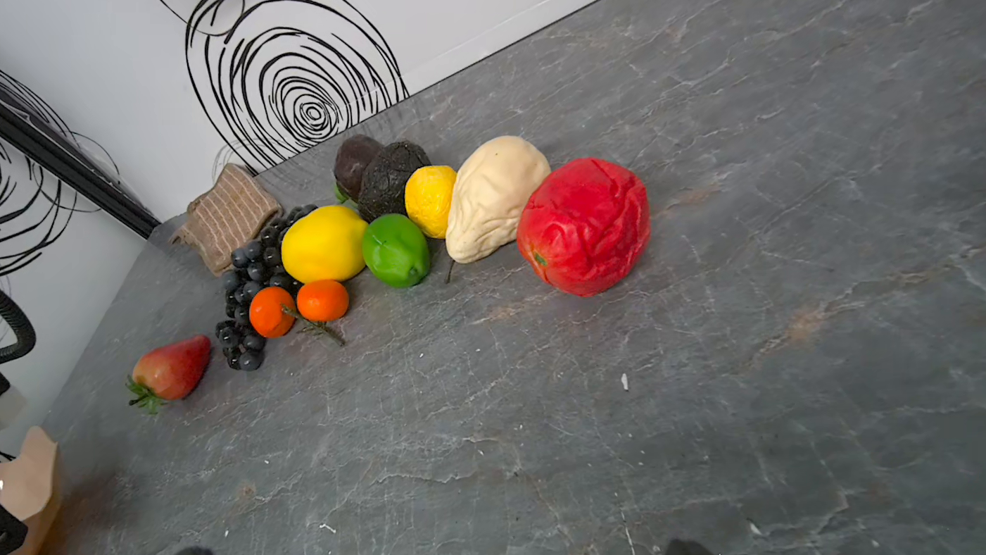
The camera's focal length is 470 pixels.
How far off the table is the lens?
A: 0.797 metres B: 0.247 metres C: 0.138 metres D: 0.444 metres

B

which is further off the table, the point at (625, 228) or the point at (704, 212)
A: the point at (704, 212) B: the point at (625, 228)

B

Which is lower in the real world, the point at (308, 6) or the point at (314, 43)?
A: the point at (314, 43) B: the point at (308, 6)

A

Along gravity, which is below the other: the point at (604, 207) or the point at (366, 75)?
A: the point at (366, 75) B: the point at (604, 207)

A

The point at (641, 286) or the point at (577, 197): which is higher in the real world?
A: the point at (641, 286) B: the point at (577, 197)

B

